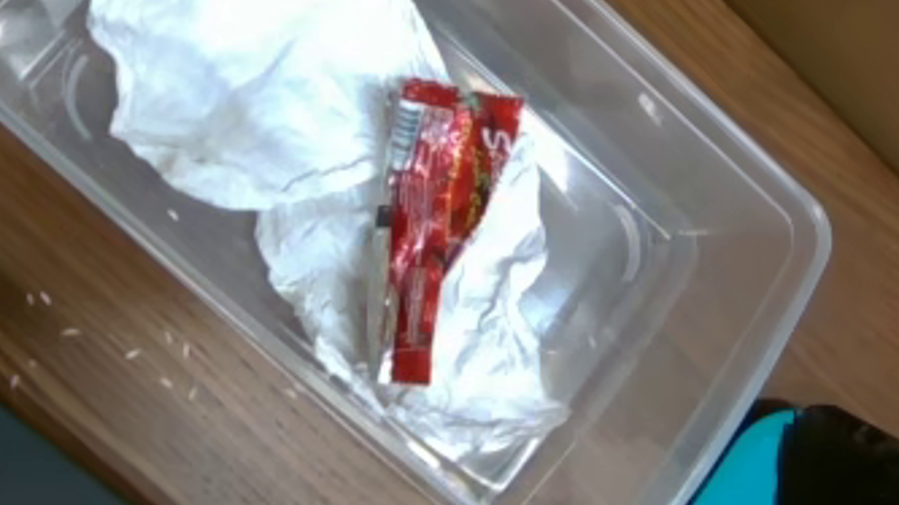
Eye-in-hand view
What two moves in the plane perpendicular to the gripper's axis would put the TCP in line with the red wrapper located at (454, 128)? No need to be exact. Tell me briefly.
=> Move the gripper 4 centimeters right and 10 centimeters down.
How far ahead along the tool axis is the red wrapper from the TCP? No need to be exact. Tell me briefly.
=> That'd be 29 centimeters.
